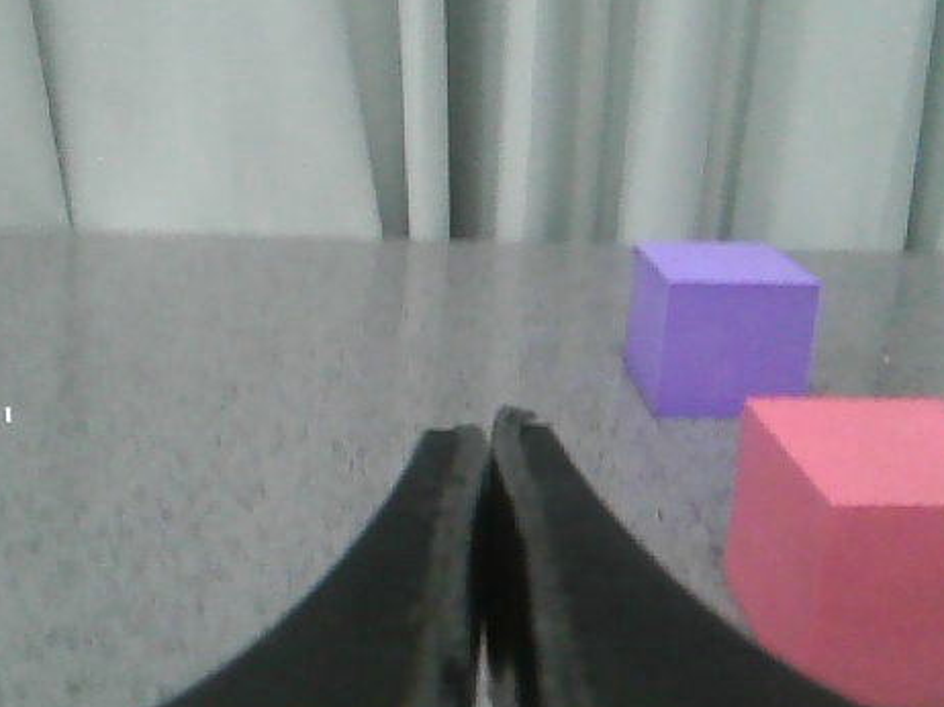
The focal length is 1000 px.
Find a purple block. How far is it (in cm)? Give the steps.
Pixel: (720, 313)
Edge pixels: (628, 327), (814, 333)
Size in pixels = √((814 − 628)² + (333 − 327)²) = 186 px
Actual size ≈ 7.9 cm
Depth = focal length × actual size / size in pixels = 1000 × 7.9 / 186 = 42.5 cm
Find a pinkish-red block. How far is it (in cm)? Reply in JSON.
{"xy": [898, 548], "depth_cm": 23.2}
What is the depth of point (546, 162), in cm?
66.4
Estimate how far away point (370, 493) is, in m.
0.339
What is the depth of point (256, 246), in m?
0.629
